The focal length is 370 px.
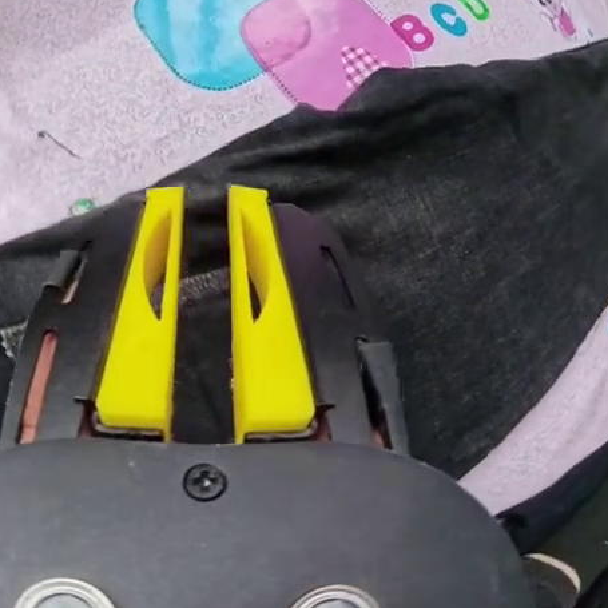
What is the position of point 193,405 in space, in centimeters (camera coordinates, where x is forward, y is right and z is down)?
(21.3, -6.1, 6.1)

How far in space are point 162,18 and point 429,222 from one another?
256mm

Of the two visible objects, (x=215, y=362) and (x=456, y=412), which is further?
(x=456, y=412)

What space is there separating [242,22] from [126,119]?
0.126 m

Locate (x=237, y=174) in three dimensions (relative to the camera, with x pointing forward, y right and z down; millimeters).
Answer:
(193, -35, -70)

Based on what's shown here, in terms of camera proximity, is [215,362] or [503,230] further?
[503,230]

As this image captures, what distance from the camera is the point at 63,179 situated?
0.651 feet

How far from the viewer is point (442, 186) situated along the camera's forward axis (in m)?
0.265

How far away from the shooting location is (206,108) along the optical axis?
0.226 metres

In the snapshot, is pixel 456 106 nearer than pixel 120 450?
No

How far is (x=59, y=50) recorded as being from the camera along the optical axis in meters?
0.191

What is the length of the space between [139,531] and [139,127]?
0.240 metres

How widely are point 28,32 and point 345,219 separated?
0.286m

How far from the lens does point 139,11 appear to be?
20.9 cm

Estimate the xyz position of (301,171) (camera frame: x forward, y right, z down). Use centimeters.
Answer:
(20.5, 0.0, -7.4)

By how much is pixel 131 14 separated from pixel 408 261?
28.1 cm

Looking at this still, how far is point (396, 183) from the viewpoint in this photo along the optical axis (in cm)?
24.9

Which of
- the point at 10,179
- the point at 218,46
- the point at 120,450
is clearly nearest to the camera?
the point at 120,450

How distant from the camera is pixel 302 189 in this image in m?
0.209

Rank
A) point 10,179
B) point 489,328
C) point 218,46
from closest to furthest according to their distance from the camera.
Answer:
point 10,179
point 218,46
point 489,328

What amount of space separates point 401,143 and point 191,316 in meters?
0.174

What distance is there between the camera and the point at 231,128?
0.760 feet

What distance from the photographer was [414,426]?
0.255 meters
